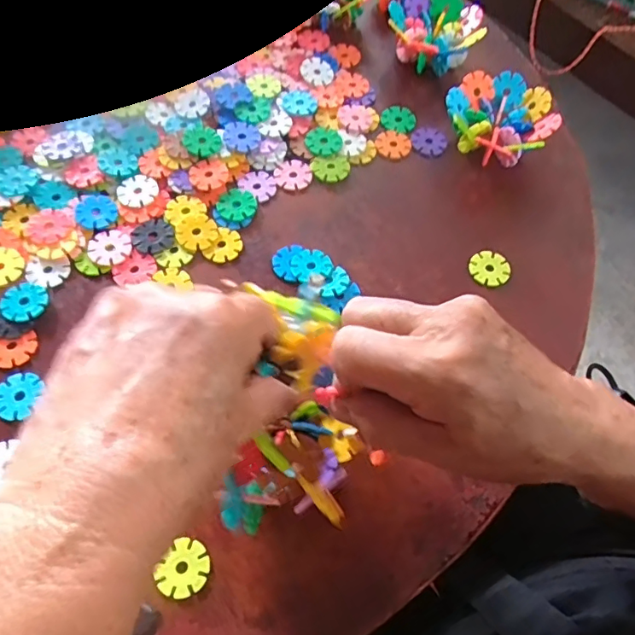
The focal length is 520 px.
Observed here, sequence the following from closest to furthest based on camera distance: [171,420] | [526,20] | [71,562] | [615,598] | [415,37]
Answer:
[71,562] → [171,420] → [615,598] → [415,37] → [526,20]

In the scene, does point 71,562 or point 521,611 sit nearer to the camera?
point 71,562

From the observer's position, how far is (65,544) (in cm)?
13.2

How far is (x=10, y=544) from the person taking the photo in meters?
0.133

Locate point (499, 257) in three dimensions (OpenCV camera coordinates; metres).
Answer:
(0.142, -0.047, 0.403)

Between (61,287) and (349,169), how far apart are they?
24.4 cm

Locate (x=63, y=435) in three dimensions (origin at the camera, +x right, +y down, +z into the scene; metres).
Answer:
(-0.072, 0.034, 0.150)

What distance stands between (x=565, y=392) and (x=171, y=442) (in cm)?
15.7

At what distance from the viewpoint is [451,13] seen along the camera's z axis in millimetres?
498

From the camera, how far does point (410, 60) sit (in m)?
0.497

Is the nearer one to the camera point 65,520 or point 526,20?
point 65,520

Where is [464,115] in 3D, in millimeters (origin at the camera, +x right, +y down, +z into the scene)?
(125, -171, 442)

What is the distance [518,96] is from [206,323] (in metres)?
0.395

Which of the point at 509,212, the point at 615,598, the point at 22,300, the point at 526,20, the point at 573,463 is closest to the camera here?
the point at 573,463

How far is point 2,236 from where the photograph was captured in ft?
1.309

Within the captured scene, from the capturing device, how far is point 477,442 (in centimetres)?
19.5

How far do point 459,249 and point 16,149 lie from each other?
0.372 metres

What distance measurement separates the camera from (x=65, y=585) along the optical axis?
128mm

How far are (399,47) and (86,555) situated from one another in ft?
1.635

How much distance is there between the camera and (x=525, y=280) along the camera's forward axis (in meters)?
0.397

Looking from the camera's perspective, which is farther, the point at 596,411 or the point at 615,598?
the point at 615,598

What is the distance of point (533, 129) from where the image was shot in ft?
1.427

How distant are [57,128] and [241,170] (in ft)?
0.531
